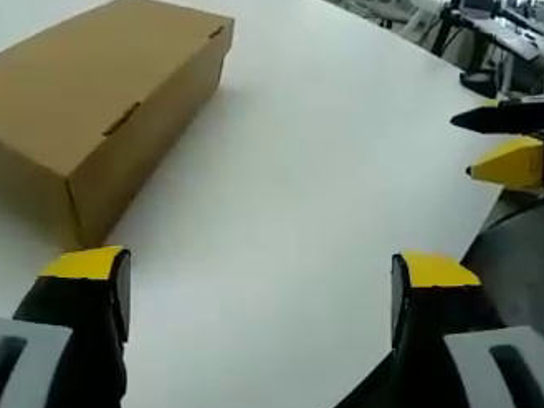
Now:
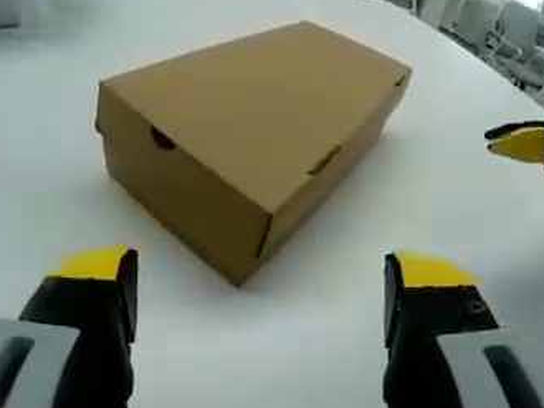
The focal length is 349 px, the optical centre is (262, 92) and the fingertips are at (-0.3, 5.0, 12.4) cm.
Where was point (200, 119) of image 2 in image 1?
[12, 106]
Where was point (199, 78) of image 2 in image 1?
[12, 69]
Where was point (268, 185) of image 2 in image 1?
[66, 152]
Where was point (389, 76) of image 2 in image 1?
[204, 30]
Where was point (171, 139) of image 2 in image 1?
out of view
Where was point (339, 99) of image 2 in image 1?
[147, 60]
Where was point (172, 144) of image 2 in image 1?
out of view
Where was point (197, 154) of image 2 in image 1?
[5, 138]
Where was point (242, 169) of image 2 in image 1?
[42, 141]
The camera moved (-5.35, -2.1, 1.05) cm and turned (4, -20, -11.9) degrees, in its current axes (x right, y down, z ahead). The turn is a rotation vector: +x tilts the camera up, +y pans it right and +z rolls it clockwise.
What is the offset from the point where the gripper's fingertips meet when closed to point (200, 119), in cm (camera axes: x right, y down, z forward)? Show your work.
Match in image 1: (12, 106)
Lens distortion: too large to triangulate
Estimated depth ~ 22.1 cm
Right of the camera = (x - centre x) * depth / focal length = (200 - 262) * 22.1 / 349 = -3.9 cm
Down from the camera = (y - centre y) * depth / focal length = (119 - 92) * 22.1 / 349 = 1.7 cm
From the fingertips = (right, down, depth) - fingertips = (-3.9, 1.7, 22.1) - (-0.3, 5.0, 12.4) = (-3.6, -3.3, 9.7) cm
Would the fingertips close on that exact spot? no
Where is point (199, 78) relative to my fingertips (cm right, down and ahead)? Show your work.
Match in image 1: (12, 69)
Lens distortion: too large to triangulate
Estimated depth ~ 26.6 cm
Right of the camera = (x - centre x) * depth / focal length = (199 - 262) * 26.6 / 349 = -4.8 cm
Down from the camera = (y - centre y) * depth / focal length = (78 - 92) * 26.6 / 349 = -1.1 cm
From the fingertips = (right, down, depth) - fingertips = (-4.8, -1.1, 26.6) - (-0.3, 5.0, 12.4) = (-4.5, -6.1, 14.2) cm
Would the fingertips close on that exact spot? no
